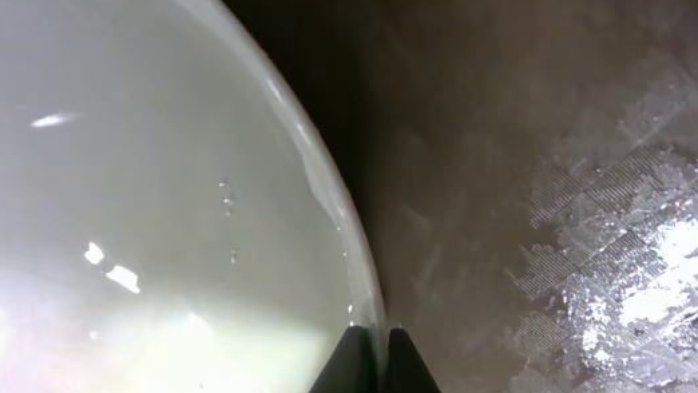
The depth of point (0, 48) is 10 centimeters.
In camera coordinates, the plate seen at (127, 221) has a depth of 11 centimeters.
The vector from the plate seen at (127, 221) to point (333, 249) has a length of 5 centimeters.
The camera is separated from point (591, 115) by 8 centimeters.
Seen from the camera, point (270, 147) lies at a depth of 9 centimeters.
